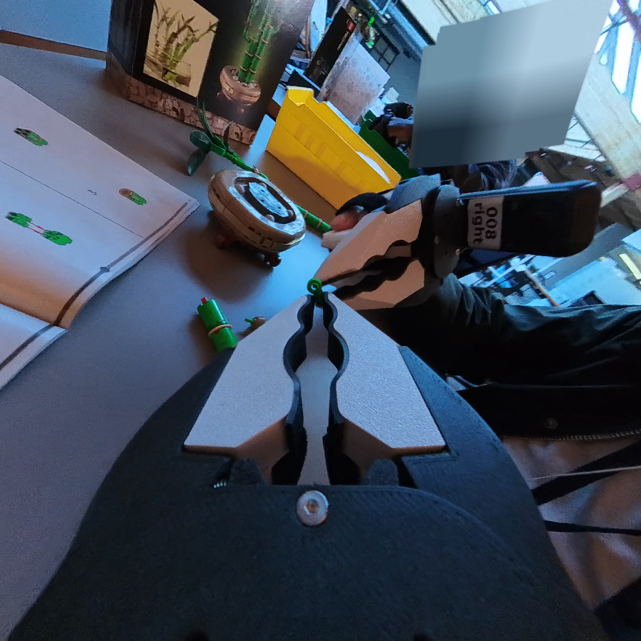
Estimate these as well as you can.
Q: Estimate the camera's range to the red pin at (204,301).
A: It's roughly 0.212 m from the lens.
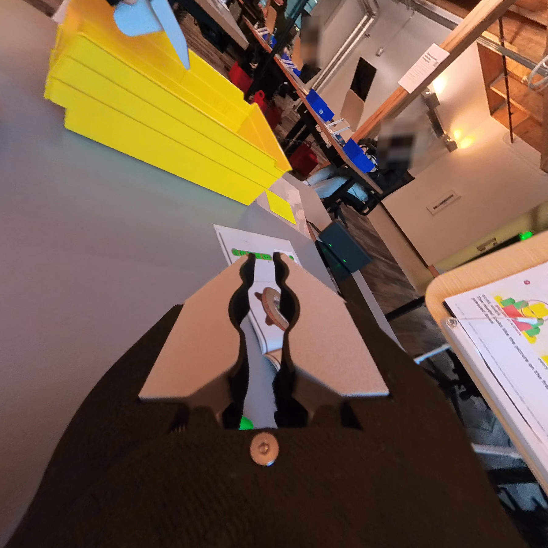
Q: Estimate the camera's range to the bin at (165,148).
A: It's roughly 0.317 m from the lens.
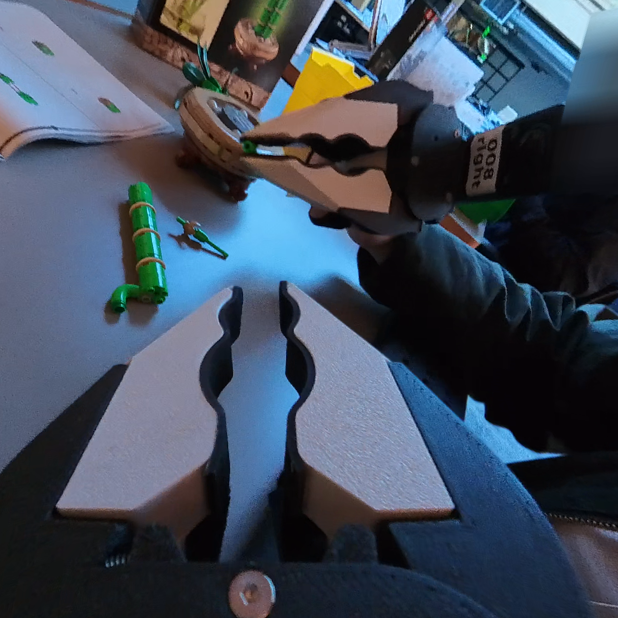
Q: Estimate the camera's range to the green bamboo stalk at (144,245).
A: It's roughly 0.233 m from the lens.
